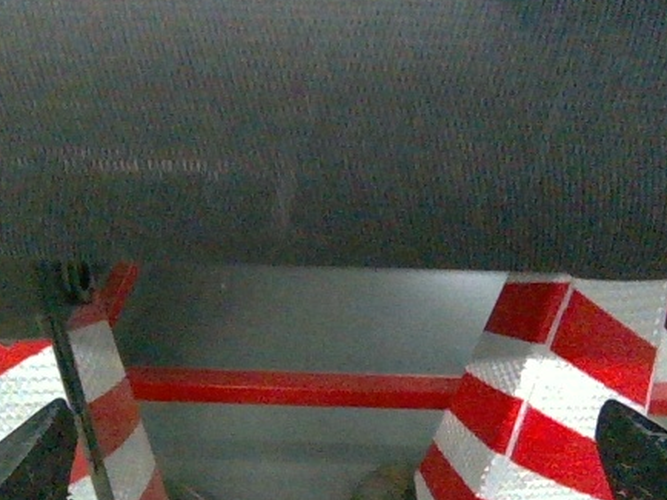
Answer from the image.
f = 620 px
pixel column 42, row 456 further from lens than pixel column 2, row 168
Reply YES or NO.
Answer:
NO
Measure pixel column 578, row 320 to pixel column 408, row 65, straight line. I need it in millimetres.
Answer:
498 mm
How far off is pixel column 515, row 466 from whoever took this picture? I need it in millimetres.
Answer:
619 mm
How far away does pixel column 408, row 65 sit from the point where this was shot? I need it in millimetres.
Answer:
124 mm
